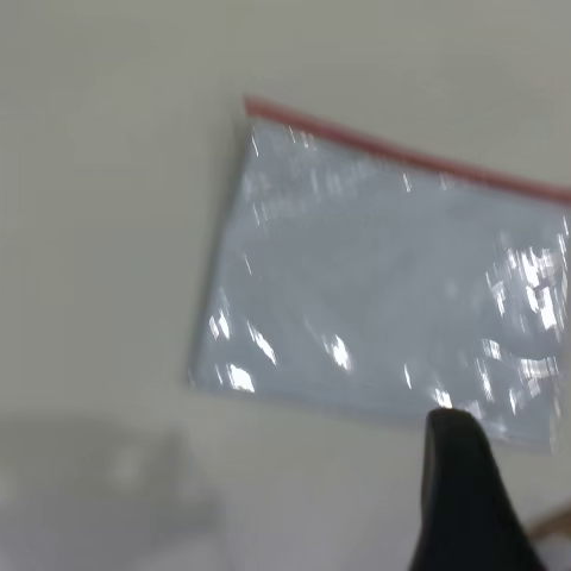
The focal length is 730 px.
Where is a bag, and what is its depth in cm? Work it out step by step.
Pixel: (387, 287)
Endpoints: (213, 241), (570, 304)
Span in pixels = √((570 − 213)² + (304 − 241)²) = 363 px
Physical span ≈ 31.8 cm
Distance = focal length × physical span / span in pixels = 730 × 31.8 / 363 = 64.0 cm
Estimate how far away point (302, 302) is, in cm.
58.5
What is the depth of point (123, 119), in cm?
57.0
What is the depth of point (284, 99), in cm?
61.1
